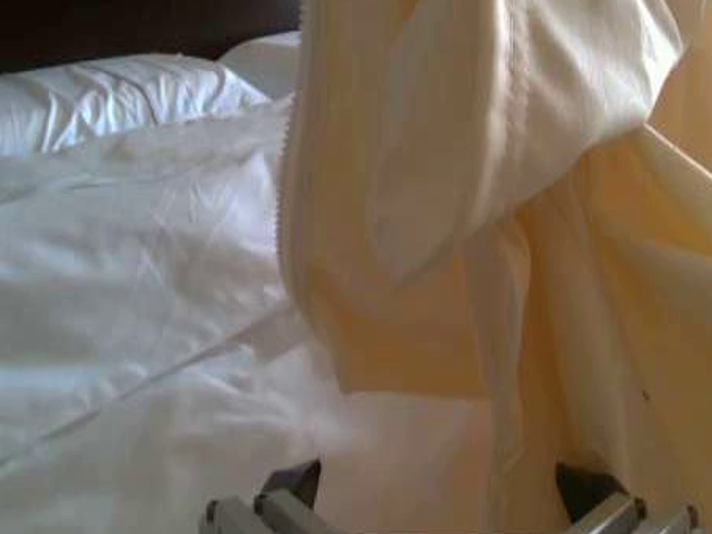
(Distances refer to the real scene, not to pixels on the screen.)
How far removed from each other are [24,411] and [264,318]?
0.564 feet

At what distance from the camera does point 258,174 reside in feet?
1.788

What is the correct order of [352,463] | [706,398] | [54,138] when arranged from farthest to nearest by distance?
[54,138] > [352,463] > [706,398]

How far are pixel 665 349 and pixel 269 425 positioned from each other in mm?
236

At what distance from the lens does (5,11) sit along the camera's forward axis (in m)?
1.193

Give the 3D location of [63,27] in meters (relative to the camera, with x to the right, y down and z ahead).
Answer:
(-0.661, -0.407, 1.265)

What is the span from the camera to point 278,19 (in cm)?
163.9

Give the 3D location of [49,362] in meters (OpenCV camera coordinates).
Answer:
(-0.202, 0.048, 0.359)

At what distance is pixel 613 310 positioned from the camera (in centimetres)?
18.5

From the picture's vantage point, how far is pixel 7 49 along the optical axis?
120.5 centimetres

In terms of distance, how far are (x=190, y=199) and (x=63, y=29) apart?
0.981m

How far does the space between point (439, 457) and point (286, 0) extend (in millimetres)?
1550

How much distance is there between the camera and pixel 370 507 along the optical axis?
0.914ft

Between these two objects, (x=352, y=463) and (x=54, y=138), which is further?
(x=54, y=138)

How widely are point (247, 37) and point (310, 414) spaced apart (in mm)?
1389

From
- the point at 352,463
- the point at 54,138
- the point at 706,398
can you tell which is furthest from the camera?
the point at 54,138

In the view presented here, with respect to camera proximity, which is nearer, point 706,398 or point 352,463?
point 706,398

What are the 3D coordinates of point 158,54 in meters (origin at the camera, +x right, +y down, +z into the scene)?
(-0.466, -0.378, 1.301)

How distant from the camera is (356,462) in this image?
0.304 m

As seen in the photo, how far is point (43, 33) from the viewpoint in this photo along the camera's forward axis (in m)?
1.243

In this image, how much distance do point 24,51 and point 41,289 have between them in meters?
1.020

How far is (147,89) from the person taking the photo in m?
1.100
